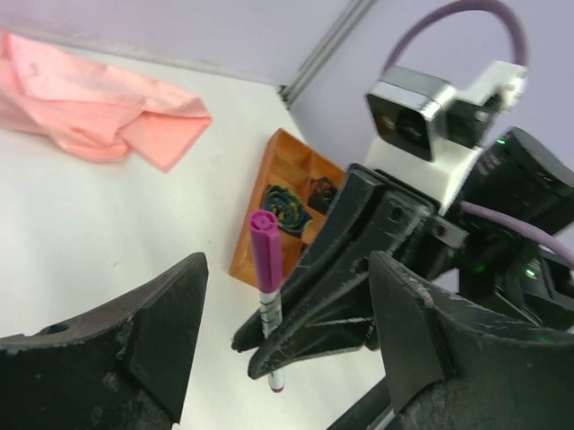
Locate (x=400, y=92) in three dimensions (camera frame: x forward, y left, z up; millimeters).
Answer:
(175, -54, 61)

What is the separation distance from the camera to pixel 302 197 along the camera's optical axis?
0.666 metres

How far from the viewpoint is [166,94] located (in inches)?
23.66

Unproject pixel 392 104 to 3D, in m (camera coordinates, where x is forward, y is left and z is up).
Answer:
(0.176, -0.051, 0.056)

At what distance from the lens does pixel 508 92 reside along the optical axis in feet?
0.544

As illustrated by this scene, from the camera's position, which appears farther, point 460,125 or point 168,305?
point 460,125

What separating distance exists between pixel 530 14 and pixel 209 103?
58.5 centimetres

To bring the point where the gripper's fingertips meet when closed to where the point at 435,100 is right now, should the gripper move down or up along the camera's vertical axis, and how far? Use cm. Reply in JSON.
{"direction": "up", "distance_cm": 7.3}

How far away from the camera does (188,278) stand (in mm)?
123

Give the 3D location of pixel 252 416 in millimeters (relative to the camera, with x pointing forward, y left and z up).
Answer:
(432, 50, -251)

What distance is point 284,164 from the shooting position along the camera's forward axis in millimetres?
680

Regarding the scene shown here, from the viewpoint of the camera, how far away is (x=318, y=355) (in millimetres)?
205

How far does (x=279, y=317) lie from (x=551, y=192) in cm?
17.9

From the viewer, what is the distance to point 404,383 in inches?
4.11

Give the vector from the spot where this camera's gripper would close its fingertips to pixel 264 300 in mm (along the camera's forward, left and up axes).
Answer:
(21, 11, -23)

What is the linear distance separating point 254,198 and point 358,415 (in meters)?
0.383

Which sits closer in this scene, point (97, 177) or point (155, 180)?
point (97, 177)

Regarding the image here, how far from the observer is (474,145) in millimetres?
177

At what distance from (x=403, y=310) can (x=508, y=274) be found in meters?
0.188

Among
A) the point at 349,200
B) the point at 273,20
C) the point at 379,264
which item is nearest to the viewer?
the point at 379,264

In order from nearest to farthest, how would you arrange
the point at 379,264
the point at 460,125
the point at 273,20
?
1. the point at 379,264
2. the point at 460,125
3. the point at 273,20

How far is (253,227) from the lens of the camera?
141 millimetres

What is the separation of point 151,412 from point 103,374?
30 millimetres

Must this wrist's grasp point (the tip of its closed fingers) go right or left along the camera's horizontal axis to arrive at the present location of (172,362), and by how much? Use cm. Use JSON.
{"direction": "left", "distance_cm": 3.4}

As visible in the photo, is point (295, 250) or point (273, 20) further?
point (273, 20)

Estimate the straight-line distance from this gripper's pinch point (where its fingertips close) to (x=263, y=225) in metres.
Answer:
0.020
